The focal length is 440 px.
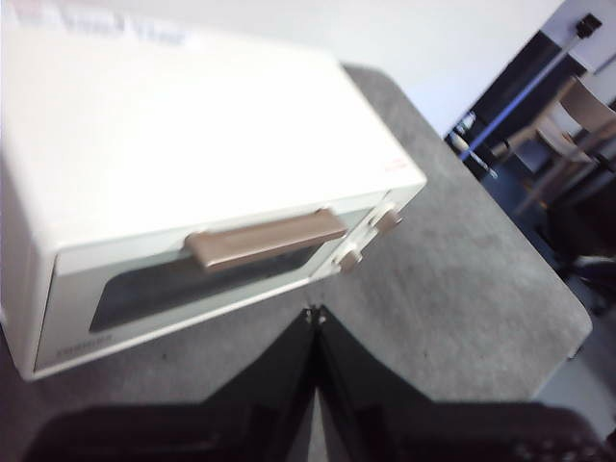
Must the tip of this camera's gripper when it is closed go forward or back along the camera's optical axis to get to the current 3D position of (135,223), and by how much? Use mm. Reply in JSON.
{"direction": "forward", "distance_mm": 131}

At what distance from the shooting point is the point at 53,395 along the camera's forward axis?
35.8 centimetres

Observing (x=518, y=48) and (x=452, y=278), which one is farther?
(x=518, y=48)

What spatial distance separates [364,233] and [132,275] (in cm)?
26.6

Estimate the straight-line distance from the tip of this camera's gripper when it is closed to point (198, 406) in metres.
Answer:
0.07

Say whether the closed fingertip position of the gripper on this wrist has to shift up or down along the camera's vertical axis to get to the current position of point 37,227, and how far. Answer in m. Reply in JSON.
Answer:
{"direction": "up", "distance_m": 0.032}

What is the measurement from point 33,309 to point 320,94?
0.34 metres

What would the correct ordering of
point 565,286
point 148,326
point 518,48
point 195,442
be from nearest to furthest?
1. point 195,442
2. point 148,326
3. point 565,286
4. point 518,48

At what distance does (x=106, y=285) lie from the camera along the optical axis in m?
0.28

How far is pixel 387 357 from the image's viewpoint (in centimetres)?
56.0

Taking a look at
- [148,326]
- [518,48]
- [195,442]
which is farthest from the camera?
[518,48]

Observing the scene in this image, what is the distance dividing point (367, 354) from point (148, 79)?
329mm

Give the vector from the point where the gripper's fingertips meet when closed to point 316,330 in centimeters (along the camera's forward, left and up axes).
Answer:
(-1.3, 0.1, 0.5)

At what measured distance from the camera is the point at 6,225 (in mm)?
256

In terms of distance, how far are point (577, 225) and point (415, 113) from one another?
52.95 inches

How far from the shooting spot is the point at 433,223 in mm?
812

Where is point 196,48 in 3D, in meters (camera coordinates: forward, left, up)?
(0.414, 0.111, 0.173)

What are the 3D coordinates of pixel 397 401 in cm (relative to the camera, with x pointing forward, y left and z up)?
(7.7, -1.4, -3.0)

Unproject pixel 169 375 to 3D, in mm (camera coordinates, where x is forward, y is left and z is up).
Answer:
(413, 137, -136)

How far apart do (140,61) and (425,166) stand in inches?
27.29

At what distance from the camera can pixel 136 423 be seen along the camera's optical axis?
54 mm

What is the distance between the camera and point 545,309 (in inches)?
32.22

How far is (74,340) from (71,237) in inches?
5.09

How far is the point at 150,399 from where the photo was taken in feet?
1.29

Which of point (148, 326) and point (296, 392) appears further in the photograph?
point (148, 326)

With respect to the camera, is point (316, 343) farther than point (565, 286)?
No

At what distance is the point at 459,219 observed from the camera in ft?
2.85
